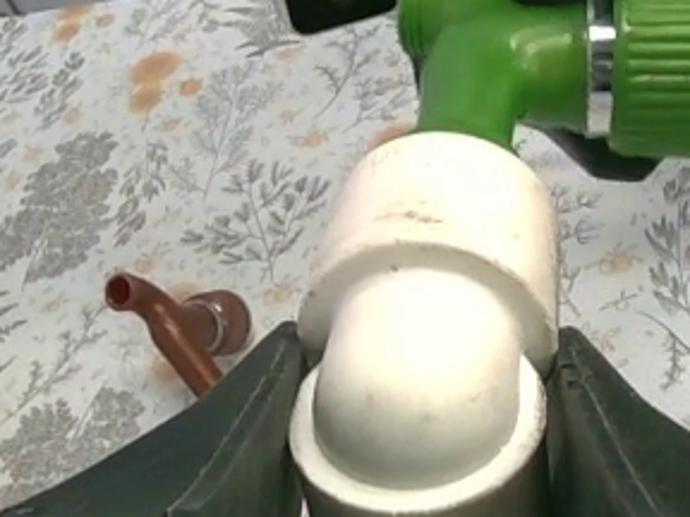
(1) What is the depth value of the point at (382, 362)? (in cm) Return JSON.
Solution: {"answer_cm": 11.1}
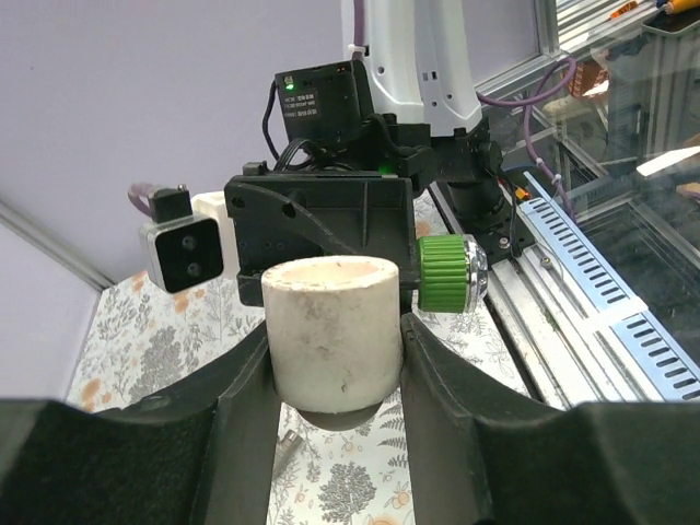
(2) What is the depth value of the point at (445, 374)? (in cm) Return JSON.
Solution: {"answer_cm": 9.1}
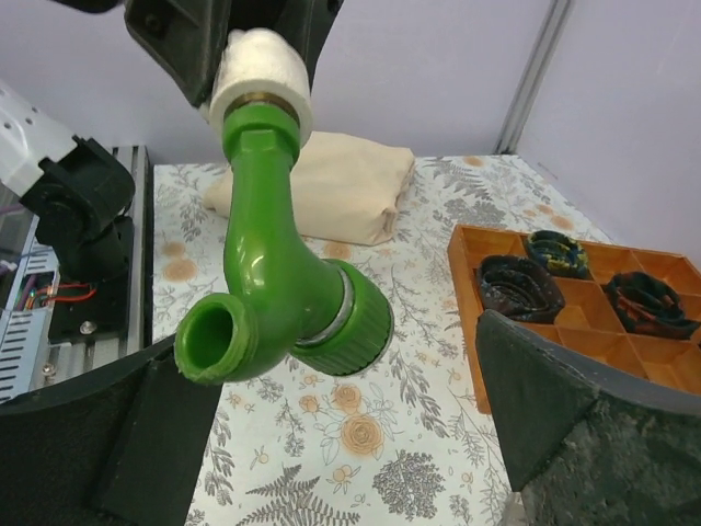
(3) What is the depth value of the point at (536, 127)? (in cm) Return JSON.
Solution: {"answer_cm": 85.9}
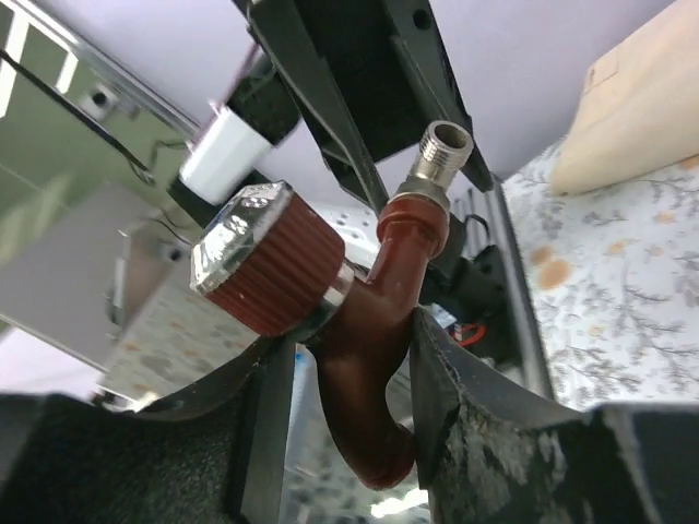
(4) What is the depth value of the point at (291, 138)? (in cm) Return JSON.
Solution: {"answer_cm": 73.7}
